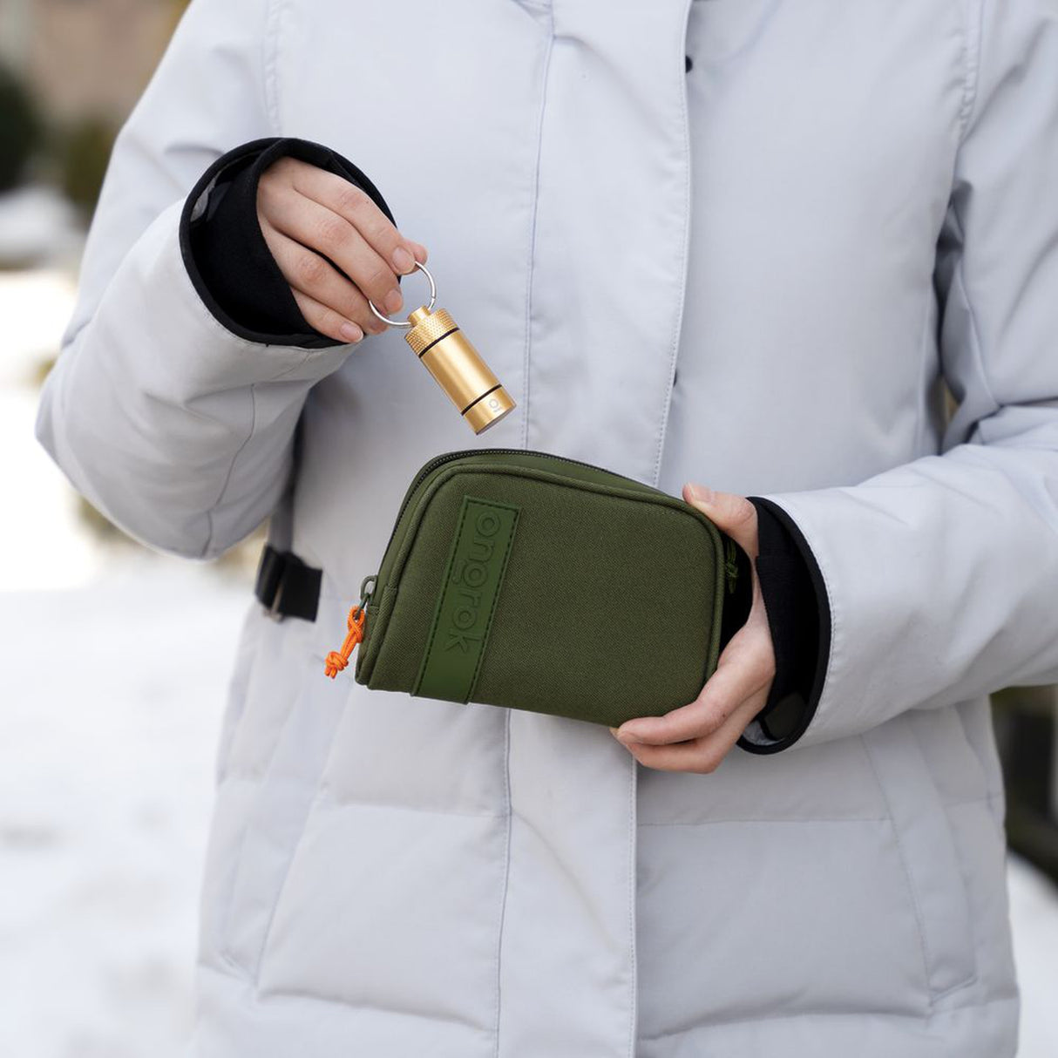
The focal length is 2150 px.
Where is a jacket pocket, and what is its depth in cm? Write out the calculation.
Position in the image: (925, 856)
Edge pixels: (891, 721), (959, 989)
Size in the image = √((959 - 891)² + (989 - 721)²) = 276 px
Physical size ≈ 15.6 cm
Distance = focal length · physical size / size in the image = 2150 · 15.6 / 276 = 121.5 cm
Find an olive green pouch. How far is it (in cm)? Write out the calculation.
Position in the image: (546, 588)
Edge pixels: (365, 579), (740, 594)
Size in the image = √((740 - 365)² + (594 - 579)²) = 375 px
Physical size ≈ 19.2 cm
Distance = focal length · physical size / size in the image = 2150 · 19.2 / 375 = 110.1 cm
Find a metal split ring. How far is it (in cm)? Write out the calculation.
Position in the image: (428, 307)
Edge pixels: (383, 322), (433, 281)
Size in the image = √((433 - 383)² + (322 - 281)²) = 65 px
Physical size ≈ 3.3 cm
Distance = focal length · physical size / size in the image = 2150 · 3.3 / 65 = 109.2 cm
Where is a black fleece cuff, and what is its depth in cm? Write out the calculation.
Position in the image: (790, 627)
Edge pixels: (785, 511), (791, 744)
Size in the image = √((791 - 785)² + (744 - 511)²) = 233 px
Physical size ≈ 12.2 cm
Distance = focal length · physical size / size in the image = 2150 · 12.2 / 233 = 112.6 cm
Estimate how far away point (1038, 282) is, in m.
1.221
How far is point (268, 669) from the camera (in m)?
1.267
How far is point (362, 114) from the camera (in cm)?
118.3
